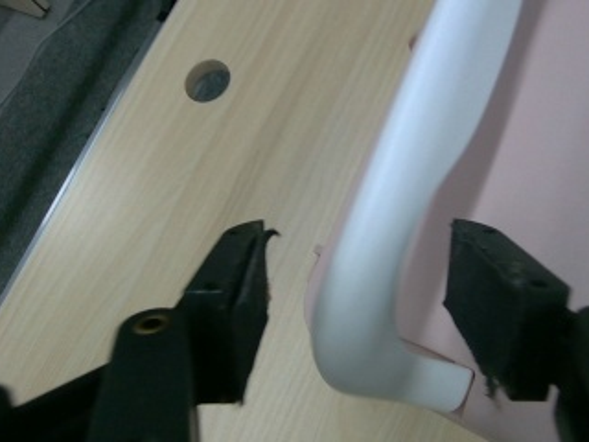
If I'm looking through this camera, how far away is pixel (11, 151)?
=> 1368mm
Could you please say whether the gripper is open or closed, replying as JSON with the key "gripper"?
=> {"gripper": "open"}
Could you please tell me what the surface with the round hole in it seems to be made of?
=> Wood or wood-effect laminate
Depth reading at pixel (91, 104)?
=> 1339mm
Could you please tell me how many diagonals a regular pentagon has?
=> A regular pentagon has five diagonals.
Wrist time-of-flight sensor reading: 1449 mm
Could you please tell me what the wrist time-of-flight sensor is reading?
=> 1449 mm
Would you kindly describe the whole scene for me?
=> A pale, curved bar attached to a pinkish panel runs up the right side of the view, between two black gripper fingers. Beneath it is a light surface with a wood grain and a round hole. A dark grey, carpet-like area shows in the upper left corner.
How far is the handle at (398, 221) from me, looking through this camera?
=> 111mm
